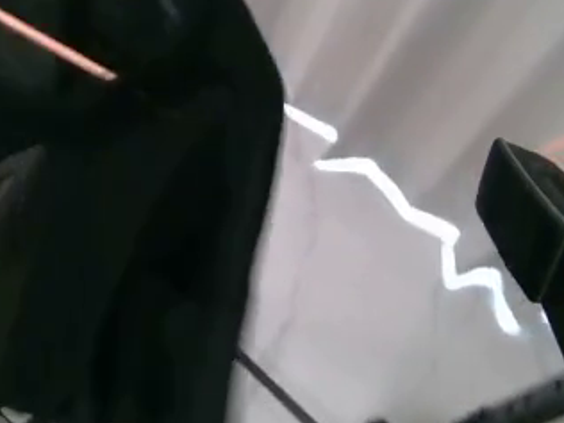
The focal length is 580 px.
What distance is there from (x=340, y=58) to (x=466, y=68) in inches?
11.74

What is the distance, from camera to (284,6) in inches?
54.21

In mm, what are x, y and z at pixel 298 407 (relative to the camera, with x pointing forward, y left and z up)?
(1126, -29, -367)

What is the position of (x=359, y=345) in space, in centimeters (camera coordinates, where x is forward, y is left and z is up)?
(124.4, -15.7, -27.3)

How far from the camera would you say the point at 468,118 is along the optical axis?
4.155ft

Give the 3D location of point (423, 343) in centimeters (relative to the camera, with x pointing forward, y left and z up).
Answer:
(129.4, -29.8, -27.8)

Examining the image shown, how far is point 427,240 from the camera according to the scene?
4.764 feet

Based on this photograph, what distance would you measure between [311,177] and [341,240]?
175 mm

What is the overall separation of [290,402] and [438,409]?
31.5 centimetres

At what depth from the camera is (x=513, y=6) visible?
1.074m

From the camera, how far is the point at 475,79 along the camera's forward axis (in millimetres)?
1204

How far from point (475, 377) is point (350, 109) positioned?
0.656 m

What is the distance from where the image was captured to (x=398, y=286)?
4.446ft

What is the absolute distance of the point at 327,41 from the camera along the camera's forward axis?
53.65 inches

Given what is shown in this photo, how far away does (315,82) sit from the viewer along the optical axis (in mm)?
1455

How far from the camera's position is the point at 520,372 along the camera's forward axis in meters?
1.337

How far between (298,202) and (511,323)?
1.813 feet

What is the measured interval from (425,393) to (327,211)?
44.2 centimetres
